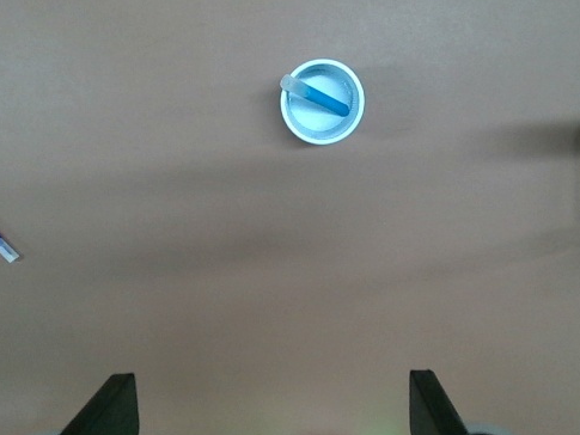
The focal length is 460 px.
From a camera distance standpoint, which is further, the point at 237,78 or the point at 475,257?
the point at 475,257

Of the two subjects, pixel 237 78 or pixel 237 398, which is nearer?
pixel 237 78

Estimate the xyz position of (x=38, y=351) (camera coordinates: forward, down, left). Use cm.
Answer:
(71.3, 20.4, 38.1)

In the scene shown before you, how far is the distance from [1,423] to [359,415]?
57.0 cm

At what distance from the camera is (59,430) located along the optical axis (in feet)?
2.459

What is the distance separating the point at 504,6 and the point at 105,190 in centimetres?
56.2

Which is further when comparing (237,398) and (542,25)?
(237,398)

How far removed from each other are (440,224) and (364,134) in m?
0.160

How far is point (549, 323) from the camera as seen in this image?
25.45 inches

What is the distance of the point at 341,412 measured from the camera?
70.7cm

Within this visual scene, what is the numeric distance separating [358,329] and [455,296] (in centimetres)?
14.4

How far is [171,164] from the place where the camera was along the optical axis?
62.1 centimetres

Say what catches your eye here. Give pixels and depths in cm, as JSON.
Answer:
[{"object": "blue marker", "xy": [325, 99], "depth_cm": 55.8}, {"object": "blue cup", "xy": [323, 139], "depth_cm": 50.7}]

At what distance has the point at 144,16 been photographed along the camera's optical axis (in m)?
0.573

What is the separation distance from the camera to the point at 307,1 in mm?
556

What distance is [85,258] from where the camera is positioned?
26.23 inches

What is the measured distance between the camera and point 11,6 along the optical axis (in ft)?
1.906

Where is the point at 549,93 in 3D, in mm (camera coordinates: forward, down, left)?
(564, -155, -326)
